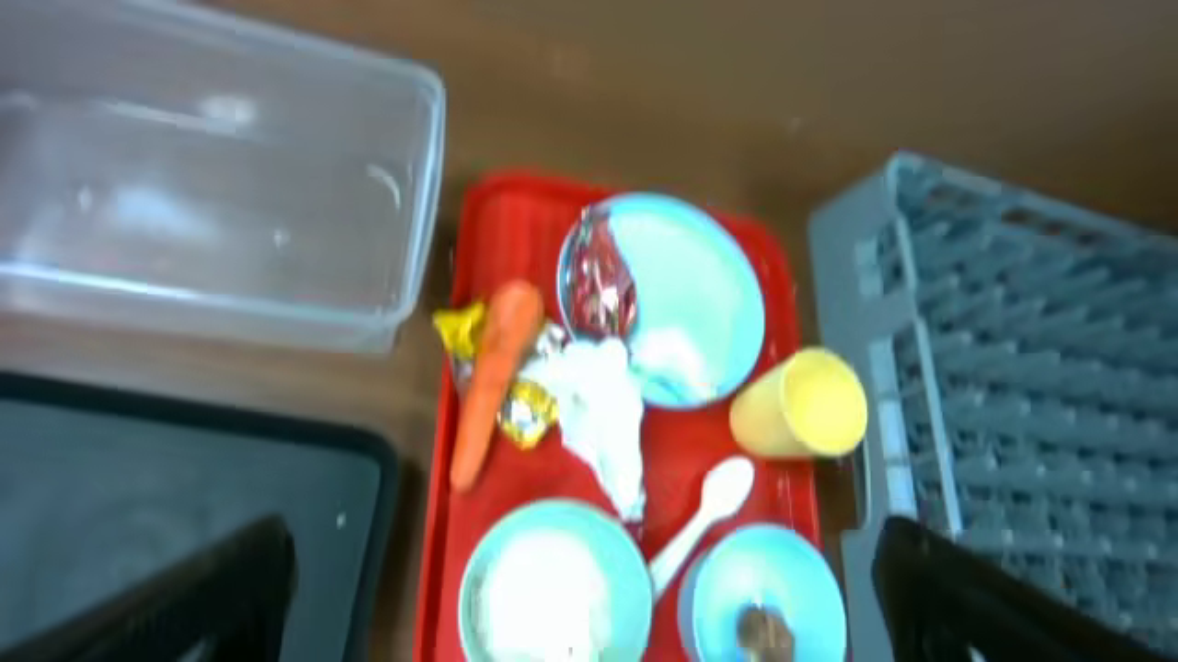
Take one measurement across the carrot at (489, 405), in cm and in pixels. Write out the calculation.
Actual size ≈ 14.6 cm
Edges: (465, 489), (524, 283)
Size in the image = √((524 - 465)² + (489 - 283)²) = 214 px
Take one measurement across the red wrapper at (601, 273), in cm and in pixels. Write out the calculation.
Actual size ≈ 4.5 cm
Edges: (571, 273), (628, 273)
Size in the image = 628 - 571 = 57 px
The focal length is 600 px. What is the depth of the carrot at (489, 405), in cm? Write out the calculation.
Distance from the camera = focal length × actual size / size in the image = 600 × 14.6 / 214 = 40.9 cm
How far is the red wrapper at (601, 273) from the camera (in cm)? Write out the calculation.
Distance from the camera = focal length × actual size / size in the image = 600 × 4.5 / 57 = 47.4 cm
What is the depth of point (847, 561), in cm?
47.5
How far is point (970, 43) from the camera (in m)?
0.559
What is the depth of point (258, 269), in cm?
40.7
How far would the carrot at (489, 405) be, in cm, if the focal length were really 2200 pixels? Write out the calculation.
Distance from the camera = focal length × actual size / size in the image = 2200 × 14.6 / 214 = 150.1 cm
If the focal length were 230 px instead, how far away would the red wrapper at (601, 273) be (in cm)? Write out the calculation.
Distance from the camera = focal length × actual size / size in the image = 230 × 4.5 / 57 = 18.2 cm
